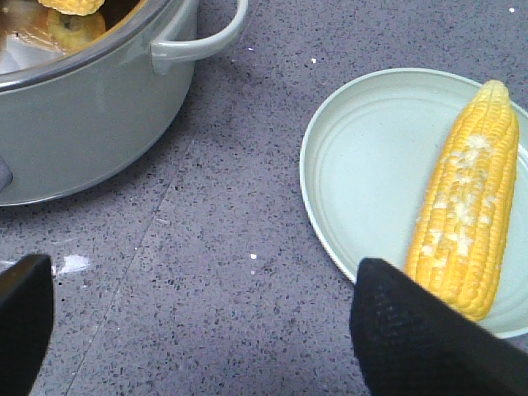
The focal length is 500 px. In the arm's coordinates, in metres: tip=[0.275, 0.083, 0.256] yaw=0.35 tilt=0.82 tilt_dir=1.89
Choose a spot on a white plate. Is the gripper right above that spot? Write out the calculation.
White plate: at (373, 139)
Going straight down, the gripper lands at: (188, 363)
Offset right in the image ≈ 0.134 m
Offset up in the image ≈ 0.159 m
Image right, in the arm's axes = (cos(yaw), sin(yaw)) = (cos(0.35), sin(0.35)) = (0.939, 0.343)
Image up, in the arm's axes = (-sin(yaw), cos(yaw)) = (-0.343, 0.939)
Move = offset right × image right + offset up × image up = 0.134 × (0.939, 0.343) + 0.159 × (-0.343, 0.939) = (0.071, 0.195) m
Target = tip + move = (0.275, 0.083) + (0.071, 0.195) = (0.346, 0.278) m
Length of the move = √(0.071² + 0.195²) = 0.208 m
Lined up (within 0.02 m)? 0.208 ≥ 0.02, so no
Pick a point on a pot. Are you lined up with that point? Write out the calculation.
Pot: at (26, 123)
Going straight down, the gripper lands at: (188, 363)
Offset right in the image ≈ -0.084 m
Offset up in the image ≈ 0.099 m
Image right, in the arm's axes = (cos(yaw), sin(yaw)) = (cos(0.35), sin(0.35)) = (0.939, 0.343)
Image up, in the arm's axes = (-sin(yaw), cos(yaw)) = (-0.343, 0.939)
Move = offset right × image right + offset up × image up = -0.084 × (0.939, 0.343) + 0.099 × (-0.343, 0.939) = (-0.113, 0.064) m
Target = tip + move = (0.275, 0.083) + (-0.113, 0.064) = (0.162, 0.147) m
Length of the move = √((-0.113)² + 0.064²) = 0.130 m
Lined up (within 0.02 m)? 0.130 ≥ 0.02, so no
